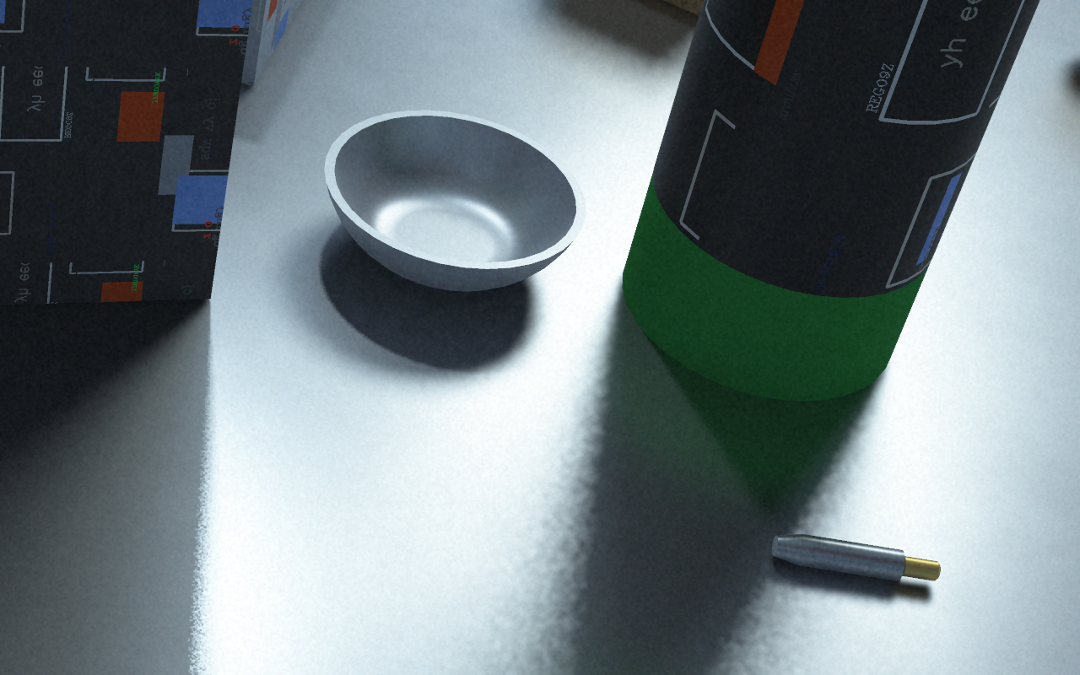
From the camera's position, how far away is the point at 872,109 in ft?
1.780

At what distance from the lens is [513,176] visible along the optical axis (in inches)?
25.30

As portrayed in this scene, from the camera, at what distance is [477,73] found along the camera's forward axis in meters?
0.712

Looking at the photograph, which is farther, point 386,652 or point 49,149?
point 49,149

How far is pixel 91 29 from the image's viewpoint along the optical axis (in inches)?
20.33

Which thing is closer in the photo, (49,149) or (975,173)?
(49,149)

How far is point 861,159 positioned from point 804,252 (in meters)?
0.034

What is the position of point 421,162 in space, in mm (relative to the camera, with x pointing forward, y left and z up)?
(643, 37, 55)

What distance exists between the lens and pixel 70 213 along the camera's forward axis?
551 mm

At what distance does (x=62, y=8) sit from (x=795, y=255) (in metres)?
0.210

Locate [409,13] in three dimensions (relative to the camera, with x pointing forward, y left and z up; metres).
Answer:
(0.733, 0.047, 0.116)

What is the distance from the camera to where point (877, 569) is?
55.0 centimetres

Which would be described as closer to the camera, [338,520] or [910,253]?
[338,520]

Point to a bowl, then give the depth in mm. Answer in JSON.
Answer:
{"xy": [453, 198], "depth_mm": 643}

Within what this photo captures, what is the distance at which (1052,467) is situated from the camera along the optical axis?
60.9 cm

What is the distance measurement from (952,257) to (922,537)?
0.470ft

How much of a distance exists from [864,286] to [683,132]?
6.8cm

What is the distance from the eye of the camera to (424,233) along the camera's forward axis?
2.056ft
